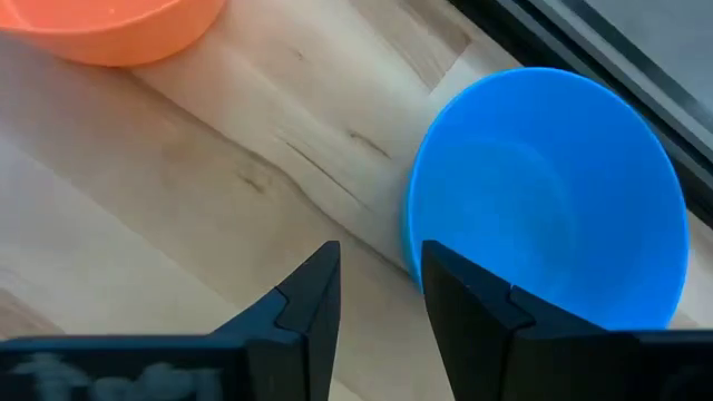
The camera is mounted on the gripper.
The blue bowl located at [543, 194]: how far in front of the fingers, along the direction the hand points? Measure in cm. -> 7.0 cm
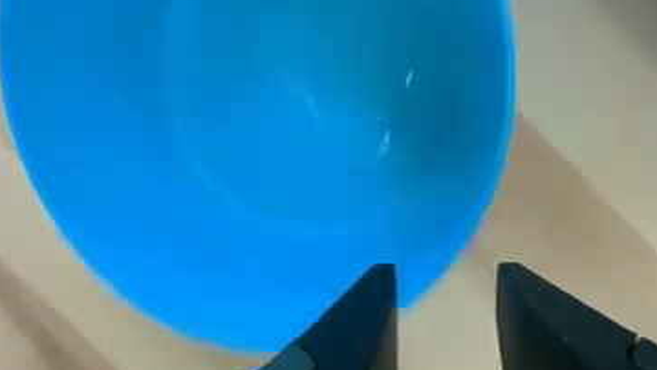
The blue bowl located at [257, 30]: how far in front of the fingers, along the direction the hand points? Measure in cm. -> 7.4 cm
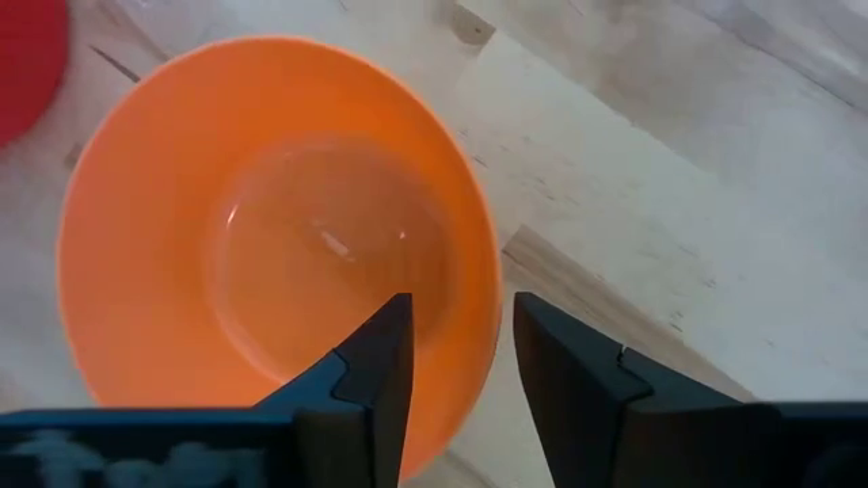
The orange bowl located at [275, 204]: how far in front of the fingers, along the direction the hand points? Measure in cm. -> 5.0 cm
